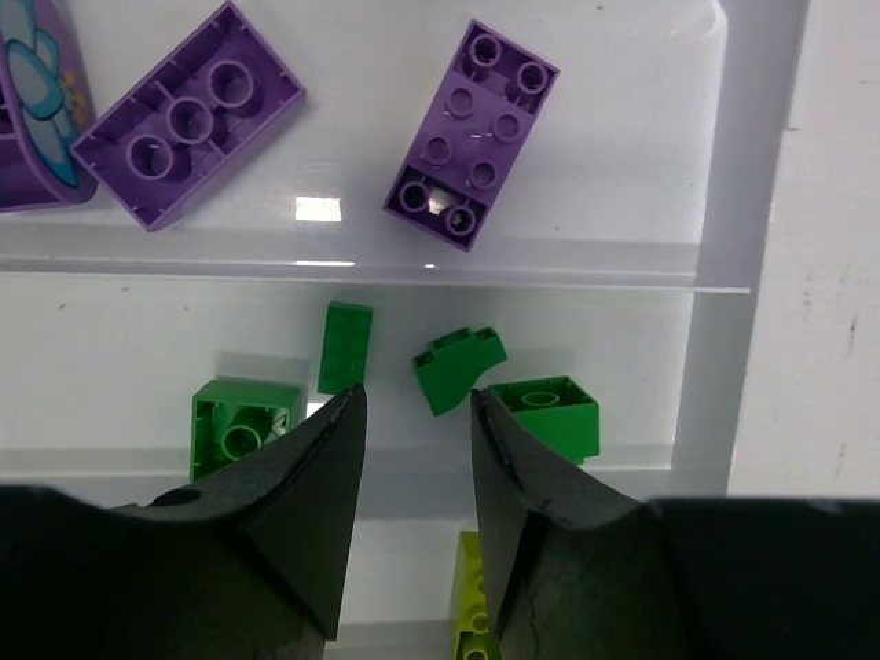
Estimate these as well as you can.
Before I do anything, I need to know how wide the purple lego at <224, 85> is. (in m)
0.032

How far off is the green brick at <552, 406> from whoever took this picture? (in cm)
18.2

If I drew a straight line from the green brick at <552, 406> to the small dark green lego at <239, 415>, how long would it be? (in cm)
10.5

